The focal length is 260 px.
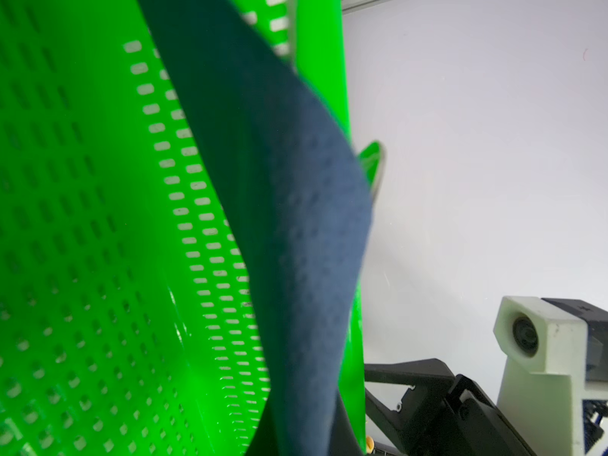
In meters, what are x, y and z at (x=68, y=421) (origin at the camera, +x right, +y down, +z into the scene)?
(-0.089, 0.069, 0.099)

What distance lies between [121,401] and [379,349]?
63.8cm

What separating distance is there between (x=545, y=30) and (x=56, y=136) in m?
0.634

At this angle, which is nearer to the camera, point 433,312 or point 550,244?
point 550,244

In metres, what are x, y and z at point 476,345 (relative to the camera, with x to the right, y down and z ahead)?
(0.376, 0.238, 0.558)

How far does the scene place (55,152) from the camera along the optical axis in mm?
91

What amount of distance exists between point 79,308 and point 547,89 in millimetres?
639

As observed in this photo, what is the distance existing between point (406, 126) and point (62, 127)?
54.4 cm

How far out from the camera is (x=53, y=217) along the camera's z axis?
0.093 m

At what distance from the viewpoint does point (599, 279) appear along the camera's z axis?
1.479ft

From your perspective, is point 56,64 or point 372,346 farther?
point 372,346

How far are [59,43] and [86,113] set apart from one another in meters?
0.021

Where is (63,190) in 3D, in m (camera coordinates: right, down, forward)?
(-0.088, -0.013, 0.095)

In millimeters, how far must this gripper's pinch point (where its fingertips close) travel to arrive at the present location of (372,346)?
635

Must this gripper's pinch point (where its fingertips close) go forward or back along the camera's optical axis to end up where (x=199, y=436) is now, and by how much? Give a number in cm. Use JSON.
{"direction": "back", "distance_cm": 3.3}

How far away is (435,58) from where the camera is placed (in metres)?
0.476

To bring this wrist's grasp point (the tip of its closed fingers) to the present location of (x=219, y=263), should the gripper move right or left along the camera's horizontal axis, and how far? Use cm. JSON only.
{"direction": "left", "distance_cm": 4.1}

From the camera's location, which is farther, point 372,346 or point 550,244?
point 372,346

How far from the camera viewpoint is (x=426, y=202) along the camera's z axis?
53.7 centimetres

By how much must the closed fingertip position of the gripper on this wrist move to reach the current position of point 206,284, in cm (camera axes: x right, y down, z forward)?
(-5.0, -2.3, 3.7)

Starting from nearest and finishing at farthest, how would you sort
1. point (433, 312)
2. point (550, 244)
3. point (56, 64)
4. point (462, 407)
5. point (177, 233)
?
point (56, 64)
point (177, 233)
point (462, 407)
point (550, 244)
point (433, 312)

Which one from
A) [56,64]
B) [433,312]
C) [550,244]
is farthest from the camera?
[433,312]

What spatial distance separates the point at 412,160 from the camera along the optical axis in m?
0.530

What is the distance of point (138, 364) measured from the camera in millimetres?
123

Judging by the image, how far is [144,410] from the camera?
127 mm

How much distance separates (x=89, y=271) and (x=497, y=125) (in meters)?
0.596

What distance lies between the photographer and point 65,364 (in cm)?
9.8
